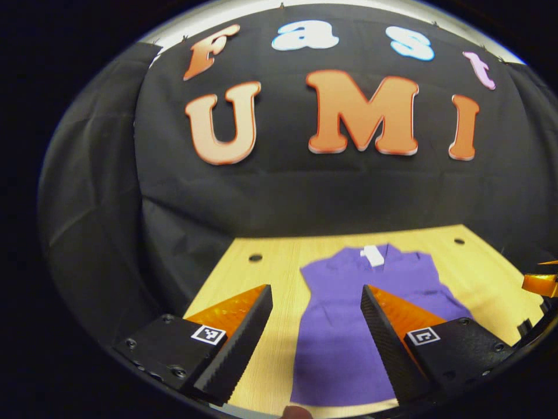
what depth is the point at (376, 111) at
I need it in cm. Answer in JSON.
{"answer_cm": 45.2}

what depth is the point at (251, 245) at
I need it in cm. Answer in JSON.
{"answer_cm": 81.2}

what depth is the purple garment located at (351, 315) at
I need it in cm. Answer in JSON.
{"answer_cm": 36.6}

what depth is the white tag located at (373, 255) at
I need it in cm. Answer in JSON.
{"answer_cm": 58.3}

